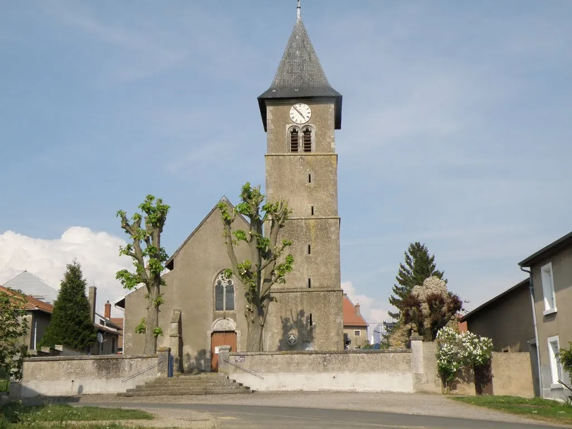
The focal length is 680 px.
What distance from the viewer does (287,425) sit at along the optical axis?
44.5 feet

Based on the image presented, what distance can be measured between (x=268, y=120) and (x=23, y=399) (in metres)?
18.2

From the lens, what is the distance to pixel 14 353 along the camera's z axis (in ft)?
52.9

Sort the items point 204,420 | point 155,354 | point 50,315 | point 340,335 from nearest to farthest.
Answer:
point 204,420
point 155,354
point 340,335
point 50,315

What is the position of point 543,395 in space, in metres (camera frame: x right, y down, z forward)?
(8.23, 5.80, 21.69)

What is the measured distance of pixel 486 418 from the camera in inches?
627

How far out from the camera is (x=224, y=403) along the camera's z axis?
66.1 feet

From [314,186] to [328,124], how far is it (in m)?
3.55

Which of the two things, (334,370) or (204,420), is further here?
(334,370)

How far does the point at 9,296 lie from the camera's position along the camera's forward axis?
52.8 feet

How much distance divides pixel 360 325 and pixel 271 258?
5286 centimetres

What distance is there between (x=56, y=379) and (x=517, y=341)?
1769 cm

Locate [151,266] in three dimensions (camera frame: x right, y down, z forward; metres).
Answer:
(-5.51, 2.14, 27.78)

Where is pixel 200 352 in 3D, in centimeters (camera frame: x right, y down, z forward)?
(-402, 650, 3198)

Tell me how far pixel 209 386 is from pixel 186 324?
8.55 metres

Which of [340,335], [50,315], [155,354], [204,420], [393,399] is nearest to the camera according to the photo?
[204,420]

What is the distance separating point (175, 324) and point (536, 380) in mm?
15976

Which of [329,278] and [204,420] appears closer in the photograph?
[204,420]

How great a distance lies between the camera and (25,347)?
55.0 feet

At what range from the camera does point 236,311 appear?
3250 centimetres

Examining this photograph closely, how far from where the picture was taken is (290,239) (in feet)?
106

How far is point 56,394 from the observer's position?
24875mm

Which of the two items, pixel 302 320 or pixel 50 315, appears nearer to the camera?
pixel 302 320
